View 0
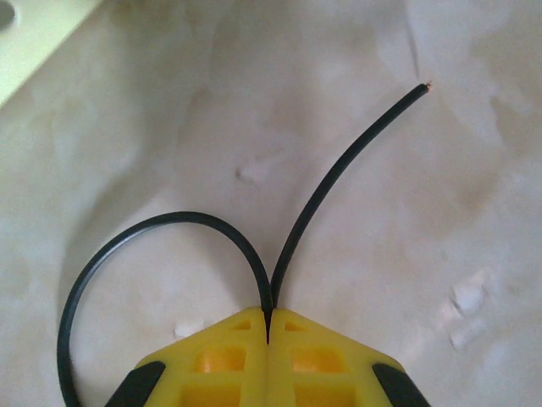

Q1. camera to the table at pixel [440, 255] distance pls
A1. 9.7cm.

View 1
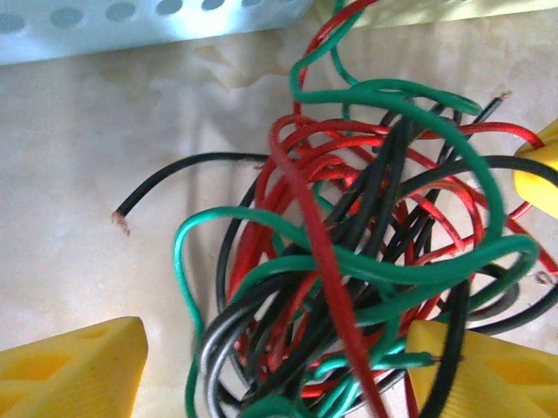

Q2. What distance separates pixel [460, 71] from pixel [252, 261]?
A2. 17.3cm.

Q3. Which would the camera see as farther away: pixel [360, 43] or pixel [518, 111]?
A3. Pixel [518, 111].

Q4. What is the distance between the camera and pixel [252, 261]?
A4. 8.9cm.

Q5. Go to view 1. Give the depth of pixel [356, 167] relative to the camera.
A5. 14.9cm.

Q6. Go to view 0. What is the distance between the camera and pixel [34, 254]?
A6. 10.1cm.

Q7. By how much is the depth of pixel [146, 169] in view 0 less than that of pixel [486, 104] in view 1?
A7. 8.9cm.

